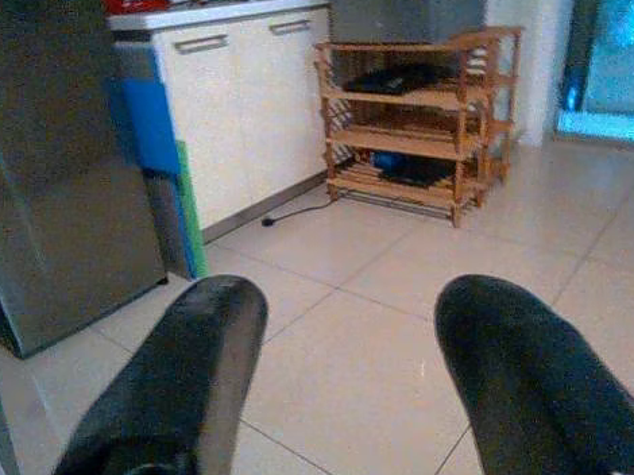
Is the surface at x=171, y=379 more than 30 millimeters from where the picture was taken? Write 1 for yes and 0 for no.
1

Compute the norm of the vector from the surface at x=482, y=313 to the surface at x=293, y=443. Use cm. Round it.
~103 centimeters

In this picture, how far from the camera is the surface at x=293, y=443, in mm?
~1039 millimeters

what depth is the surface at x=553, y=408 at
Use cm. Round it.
~7 centimeters

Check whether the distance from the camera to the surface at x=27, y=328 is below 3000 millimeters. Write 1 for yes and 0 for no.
1

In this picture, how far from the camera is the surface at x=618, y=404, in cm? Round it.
~6 centimeters

